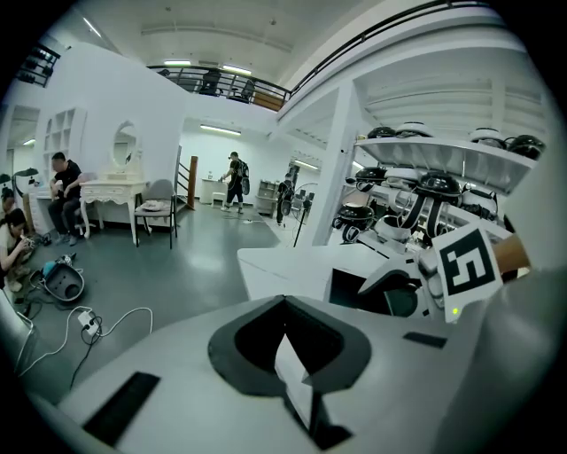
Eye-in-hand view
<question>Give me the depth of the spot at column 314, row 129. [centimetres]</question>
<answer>Roughly 287.2 centimetres.</answer>
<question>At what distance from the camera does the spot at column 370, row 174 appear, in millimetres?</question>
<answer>1086 millimetres from the camera.</answer>
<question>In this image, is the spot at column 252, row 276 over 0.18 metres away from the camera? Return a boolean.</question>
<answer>True</answer>
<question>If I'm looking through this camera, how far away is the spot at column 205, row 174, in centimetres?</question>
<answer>Maybe 377.9 centimetres.</answer>
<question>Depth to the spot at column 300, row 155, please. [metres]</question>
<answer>The depth is 4.695 metres.</answer>
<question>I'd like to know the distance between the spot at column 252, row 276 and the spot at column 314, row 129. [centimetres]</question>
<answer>My estimate is 376.3 centimetres.</answer>
